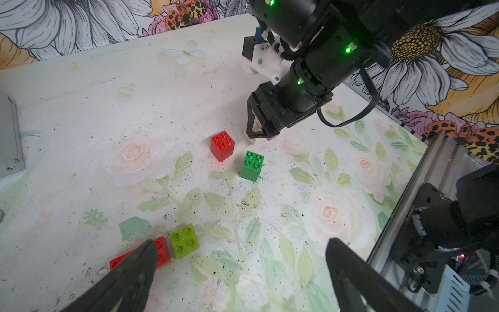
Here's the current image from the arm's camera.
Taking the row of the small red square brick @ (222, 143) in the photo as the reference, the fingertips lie below it.
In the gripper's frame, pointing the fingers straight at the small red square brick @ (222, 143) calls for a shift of 1.5 in to the left and 1.5 in down.
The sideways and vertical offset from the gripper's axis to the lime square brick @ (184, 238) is 3.2 in to the left and 4.6 in down.
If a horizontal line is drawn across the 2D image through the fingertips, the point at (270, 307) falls below it.
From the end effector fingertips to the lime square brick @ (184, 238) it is 6.8 in.
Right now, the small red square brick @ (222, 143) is 8.6 in from the gripper tips.
